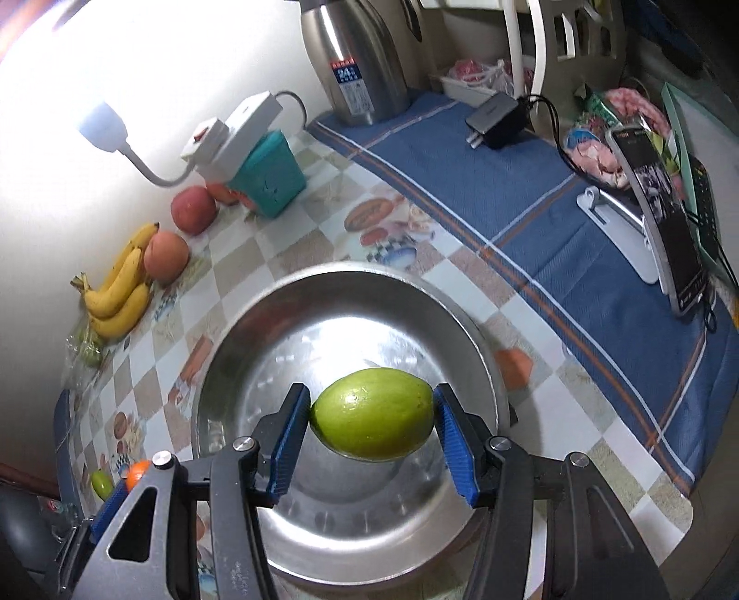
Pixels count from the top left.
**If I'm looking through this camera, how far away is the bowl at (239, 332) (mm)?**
219mm.

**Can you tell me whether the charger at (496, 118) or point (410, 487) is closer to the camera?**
Point (410, 487).

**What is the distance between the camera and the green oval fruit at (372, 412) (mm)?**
91mm.

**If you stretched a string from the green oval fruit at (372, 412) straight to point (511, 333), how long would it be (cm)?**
13.3cm.

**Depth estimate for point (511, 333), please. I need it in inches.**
7.0in.

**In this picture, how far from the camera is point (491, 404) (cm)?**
14.1cm.

